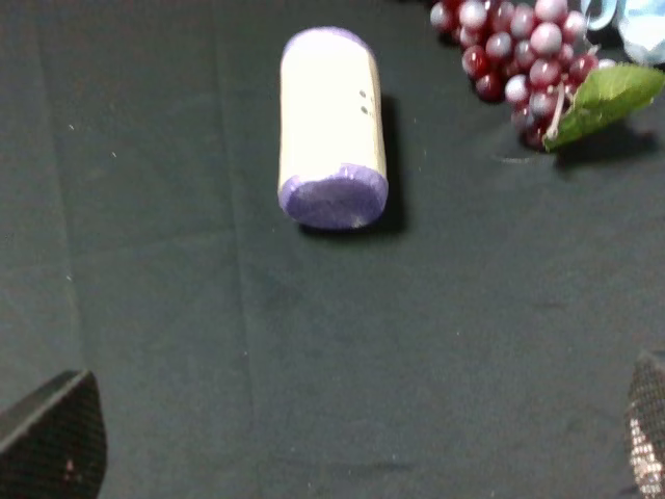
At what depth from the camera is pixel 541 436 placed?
1.119 ft

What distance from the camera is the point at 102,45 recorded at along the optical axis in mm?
485

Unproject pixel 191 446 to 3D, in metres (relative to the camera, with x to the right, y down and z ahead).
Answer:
(-0.076, 0.109, 0.344)

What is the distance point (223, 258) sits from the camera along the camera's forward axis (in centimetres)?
39.7

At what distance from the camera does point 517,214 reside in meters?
0.406

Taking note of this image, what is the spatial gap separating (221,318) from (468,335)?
0.478 feet

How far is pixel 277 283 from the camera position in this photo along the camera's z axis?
0.388m

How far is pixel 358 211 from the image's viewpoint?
1.246ft

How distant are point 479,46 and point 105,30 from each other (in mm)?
283

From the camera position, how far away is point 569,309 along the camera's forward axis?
0.375 m

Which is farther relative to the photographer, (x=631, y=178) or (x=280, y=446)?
(x=631, y=178)

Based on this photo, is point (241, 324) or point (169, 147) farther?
point (169, 147)

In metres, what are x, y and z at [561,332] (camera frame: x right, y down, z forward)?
(0.133, 0.050, 0.368)

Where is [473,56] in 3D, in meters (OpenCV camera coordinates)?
(0.096, -0.128, 0.429)

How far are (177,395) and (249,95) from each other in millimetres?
220

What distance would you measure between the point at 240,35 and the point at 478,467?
13.68 inches

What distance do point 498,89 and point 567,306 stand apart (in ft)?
0.519

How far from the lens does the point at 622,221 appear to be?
401 millimetres

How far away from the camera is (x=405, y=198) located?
41.4 centimetres

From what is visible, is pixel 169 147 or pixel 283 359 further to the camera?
pixel 169 147

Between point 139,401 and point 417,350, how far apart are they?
0.159 m
